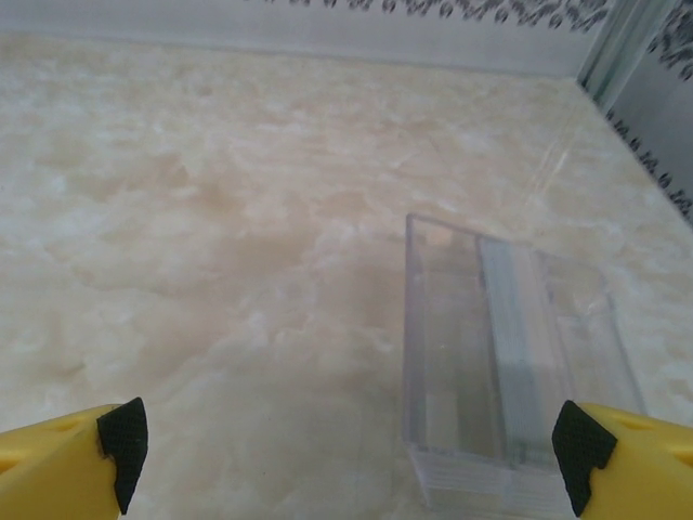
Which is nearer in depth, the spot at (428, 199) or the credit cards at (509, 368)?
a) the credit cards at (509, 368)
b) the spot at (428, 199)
a
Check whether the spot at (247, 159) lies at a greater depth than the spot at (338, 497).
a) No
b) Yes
b
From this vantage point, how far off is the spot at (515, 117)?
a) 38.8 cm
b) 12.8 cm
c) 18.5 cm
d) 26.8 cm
a
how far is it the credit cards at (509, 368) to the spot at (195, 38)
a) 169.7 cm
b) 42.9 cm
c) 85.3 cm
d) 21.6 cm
b
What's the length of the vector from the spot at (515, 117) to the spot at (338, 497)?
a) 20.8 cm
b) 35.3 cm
b
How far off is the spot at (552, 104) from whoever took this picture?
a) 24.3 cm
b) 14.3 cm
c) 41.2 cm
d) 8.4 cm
c
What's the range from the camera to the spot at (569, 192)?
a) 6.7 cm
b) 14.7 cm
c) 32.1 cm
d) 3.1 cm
c
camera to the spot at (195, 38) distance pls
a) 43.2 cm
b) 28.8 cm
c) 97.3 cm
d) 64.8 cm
a
